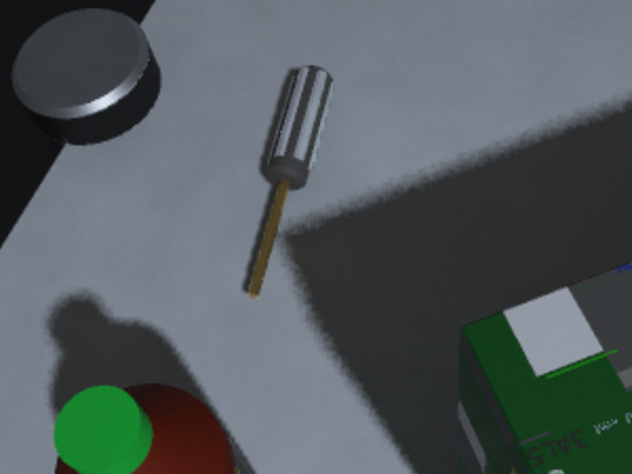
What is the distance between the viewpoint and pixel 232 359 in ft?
1.502

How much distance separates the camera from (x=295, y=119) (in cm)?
50.4

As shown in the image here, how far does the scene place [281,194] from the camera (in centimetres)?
48.9

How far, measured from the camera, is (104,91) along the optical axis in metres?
0.518

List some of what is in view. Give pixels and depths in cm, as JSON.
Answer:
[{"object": "can", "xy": [87, 76], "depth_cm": 52.6}, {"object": "screwdriver", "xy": [293, 150], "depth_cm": 49.3}]

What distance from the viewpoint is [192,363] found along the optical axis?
1.509 feet

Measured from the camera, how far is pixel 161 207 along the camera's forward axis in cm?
51.5
